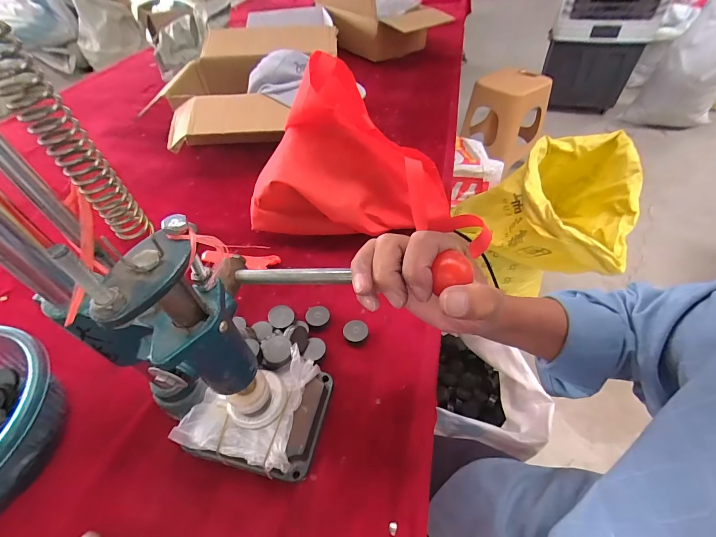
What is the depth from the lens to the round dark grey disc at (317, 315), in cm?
45.3
